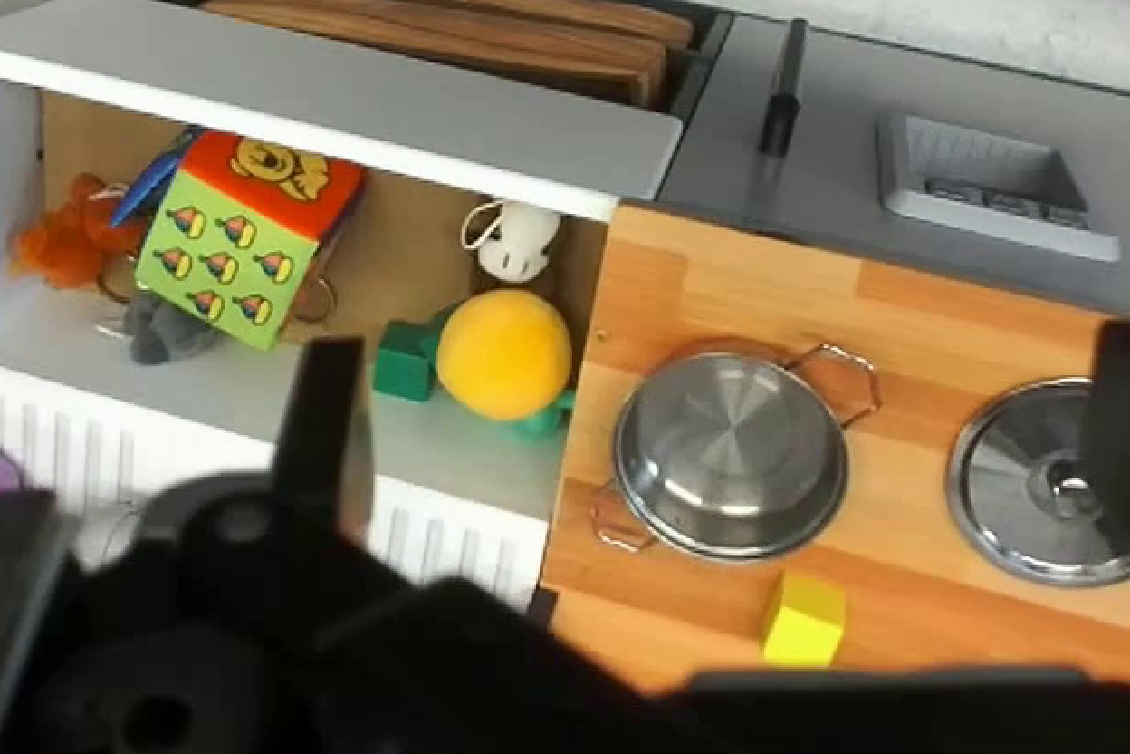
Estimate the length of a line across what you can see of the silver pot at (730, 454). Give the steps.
True span ≈ 9.4 cm
Opposite edges: (730, 354), (743, 561)
Span in the image = √((743 − 730)² + (561 − 354)²) = 207 px
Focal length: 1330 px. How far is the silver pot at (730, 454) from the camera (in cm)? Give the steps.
Distance from the camera = focal length × true span ÷ span in the image = 1330 × 9.4 ÷ 207 = 60.4 cm
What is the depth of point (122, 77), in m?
0.655
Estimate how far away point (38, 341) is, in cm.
73.0
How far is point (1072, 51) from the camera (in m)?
1.077
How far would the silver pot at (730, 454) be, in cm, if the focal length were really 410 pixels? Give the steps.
Distance from the camera = focal length × true span ÷ span in the image = 410 × 9.4 ÷ 207 = 18.6 cm
